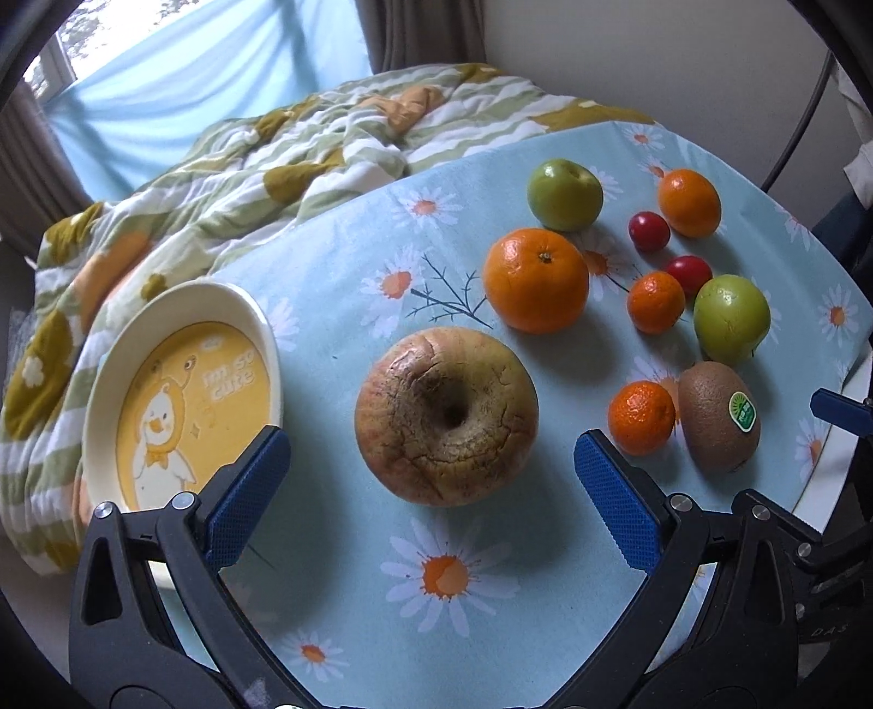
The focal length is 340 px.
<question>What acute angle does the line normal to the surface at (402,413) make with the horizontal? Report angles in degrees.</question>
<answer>76 deg.</answer>
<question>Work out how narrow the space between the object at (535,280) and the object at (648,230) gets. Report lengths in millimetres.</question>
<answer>78 millimeters.</answer>
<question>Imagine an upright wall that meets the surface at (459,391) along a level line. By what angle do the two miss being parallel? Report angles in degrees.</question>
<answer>55 deg.</answer>
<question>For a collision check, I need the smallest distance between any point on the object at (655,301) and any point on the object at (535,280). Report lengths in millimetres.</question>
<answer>32 millimeters.</answer>
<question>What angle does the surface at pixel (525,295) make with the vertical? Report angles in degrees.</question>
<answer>37 deg.</answer>
